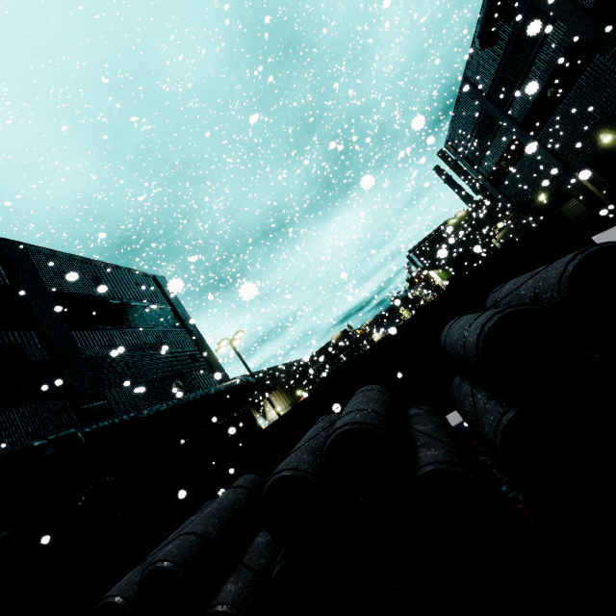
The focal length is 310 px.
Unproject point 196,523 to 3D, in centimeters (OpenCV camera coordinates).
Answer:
(-159, 308, 441)

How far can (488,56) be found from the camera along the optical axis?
20109mm

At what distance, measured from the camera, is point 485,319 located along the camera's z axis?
304 cm

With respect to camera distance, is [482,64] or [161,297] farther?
[482,64]

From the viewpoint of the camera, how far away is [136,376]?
1288cm

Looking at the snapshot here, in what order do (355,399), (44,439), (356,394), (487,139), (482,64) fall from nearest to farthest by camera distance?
(355,399) < (356,394) < (44,439) < (482,64) < (487,139)

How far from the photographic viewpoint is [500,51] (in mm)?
19172

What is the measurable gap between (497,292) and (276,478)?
404cm

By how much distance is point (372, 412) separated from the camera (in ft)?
11.8

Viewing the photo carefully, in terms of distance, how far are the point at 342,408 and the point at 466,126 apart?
28.5m

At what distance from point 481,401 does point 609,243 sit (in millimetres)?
1921

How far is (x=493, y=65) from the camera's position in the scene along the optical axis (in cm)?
2030

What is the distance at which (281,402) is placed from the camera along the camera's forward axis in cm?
3888

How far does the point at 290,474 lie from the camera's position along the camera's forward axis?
3.31m

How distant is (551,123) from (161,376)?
27343 mm

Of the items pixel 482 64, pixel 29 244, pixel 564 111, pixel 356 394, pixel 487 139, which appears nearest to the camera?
pixel 356 394

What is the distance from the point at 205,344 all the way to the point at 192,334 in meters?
1.01

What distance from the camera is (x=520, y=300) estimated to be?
3.65m

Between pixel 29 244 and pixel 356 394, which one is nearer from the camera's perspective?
pixel 356 394

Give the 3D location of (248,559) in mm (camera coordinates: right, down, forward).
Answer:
(-791, 3361, 4113)

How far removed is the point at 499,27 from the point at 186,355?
26210mm

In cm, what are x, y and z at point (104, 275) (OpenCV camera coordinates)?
(-1032, -163, 1561)

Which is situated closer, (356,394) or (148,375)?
(356,394)
